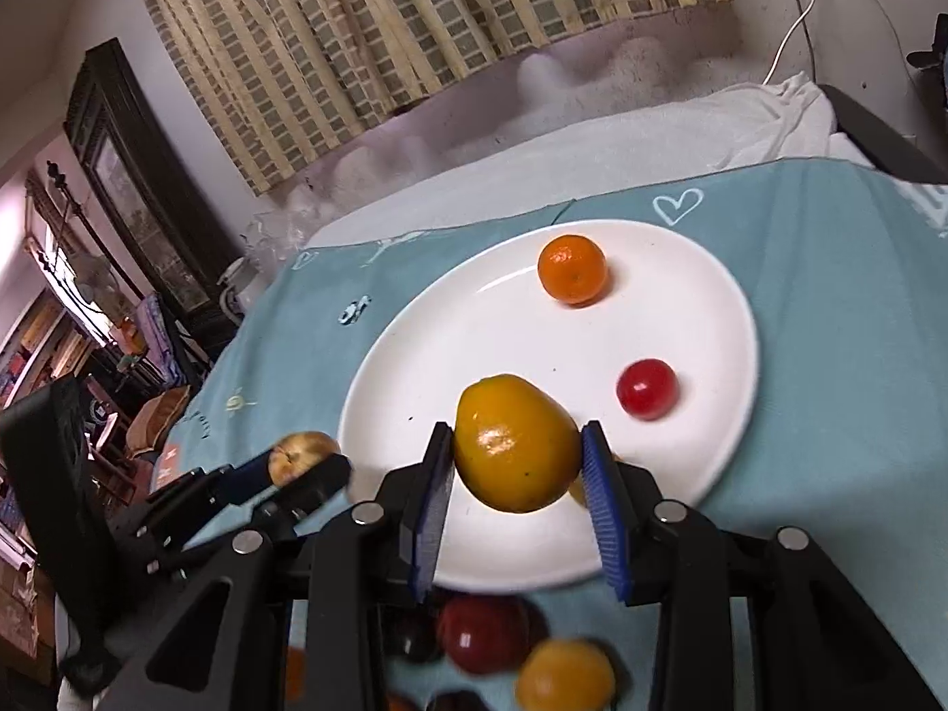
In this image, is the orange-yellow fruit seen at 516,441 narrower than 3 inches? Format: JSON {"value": true}
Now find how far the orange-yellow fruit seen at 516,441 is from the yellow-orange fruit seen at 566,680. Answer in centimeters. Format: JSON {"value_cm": 10.2}
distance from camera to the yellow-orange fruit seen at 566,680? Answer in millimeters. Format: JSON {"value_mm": 113}
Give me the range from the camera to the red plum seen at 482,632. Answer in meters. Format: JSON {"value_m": 0.135}
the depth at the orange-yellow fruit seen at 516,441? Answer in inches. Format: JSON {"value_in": 4.2}
